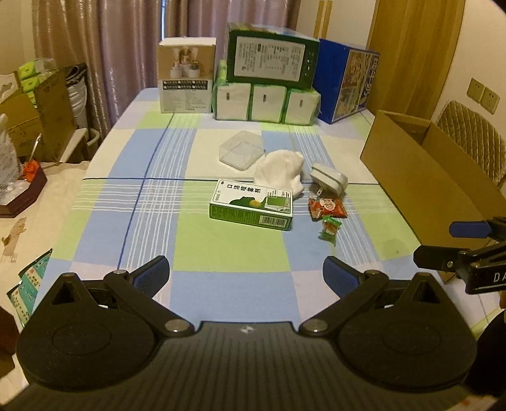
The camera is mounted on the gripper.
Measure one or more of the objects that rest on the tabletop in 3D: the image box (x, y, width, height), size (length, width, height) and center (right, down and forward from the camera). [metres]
green and white box: [209, 180, 84, 51], [0.112, 0.055, 0.029], [-0.001, 0.001, 0.343] m
red snack packet: [309, 195, 38, 25], [0.062, 0.051, 0.016], [0.118, -0.001, 0.373] m

